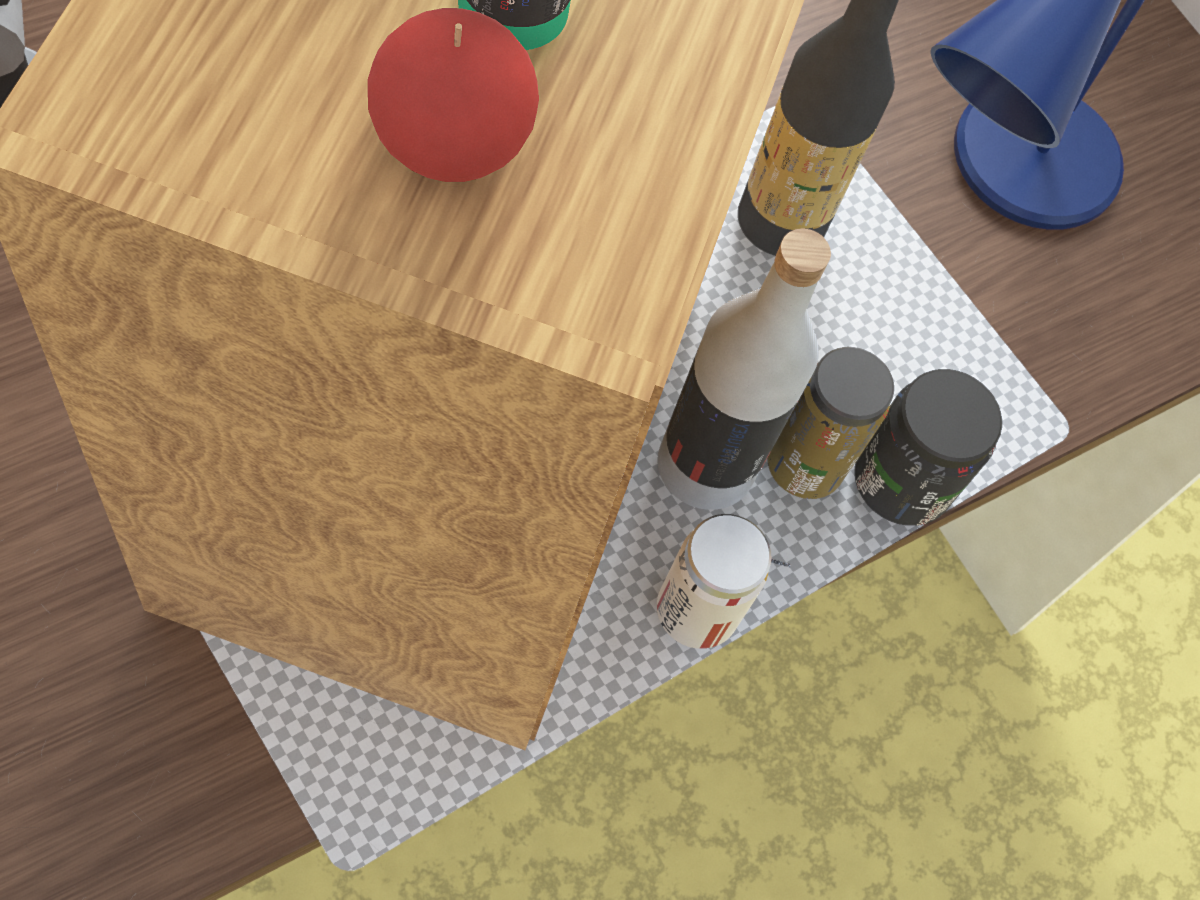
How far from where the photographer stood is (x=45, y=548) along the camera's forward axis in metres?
1.091

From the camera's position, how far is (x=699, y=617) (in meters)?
1.062

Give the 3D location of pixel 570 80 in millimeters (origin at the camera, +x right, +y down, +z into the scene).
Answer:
(-12, -156, 660)

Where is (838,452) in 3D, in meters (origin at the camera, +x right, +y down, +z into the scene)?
(0.168, 0.002, 1.104)

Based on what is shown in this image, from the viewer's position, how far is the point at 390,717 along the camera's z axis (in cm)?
107.2

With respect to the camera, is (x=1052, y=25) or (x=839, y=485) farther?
(x=839, y=485)

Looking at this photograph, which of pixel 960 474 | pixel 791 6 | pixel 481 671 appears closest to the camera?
pixel 791 6

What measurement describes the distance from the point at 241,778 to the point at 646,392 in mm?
564

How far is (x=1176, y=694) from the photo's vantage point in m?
2.187

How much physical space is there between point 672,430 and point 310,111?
53.1 centimetres

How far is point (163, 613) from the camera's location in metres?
1.072

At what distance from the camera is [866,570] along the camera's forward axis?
2205mm

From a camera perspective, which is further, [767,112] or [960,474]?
[767,112]

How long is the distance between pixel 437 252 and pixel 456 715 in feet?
1.673

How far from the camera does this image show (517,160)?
63.9 centimetres

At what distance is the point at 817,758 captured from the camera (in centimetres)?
207.8

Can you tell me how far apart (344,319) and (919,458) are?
0.580m
